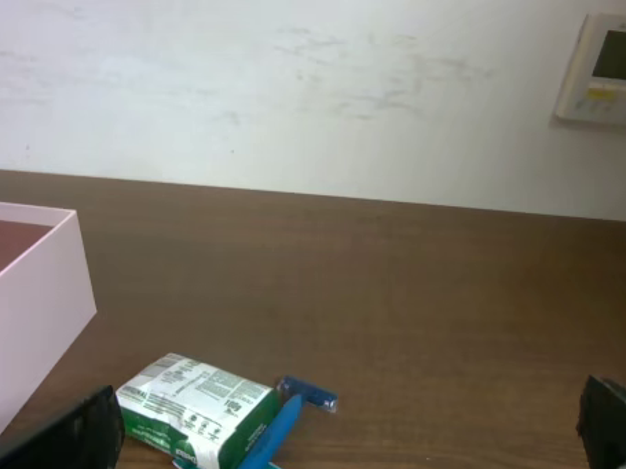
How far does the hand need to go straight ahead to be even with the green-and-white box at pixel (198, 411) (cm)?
11.4 centimetres

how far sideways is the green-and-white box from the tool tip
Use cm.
7.6 centimetres to the left

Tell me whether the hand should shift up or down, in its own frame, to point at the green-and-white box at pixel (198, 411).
down

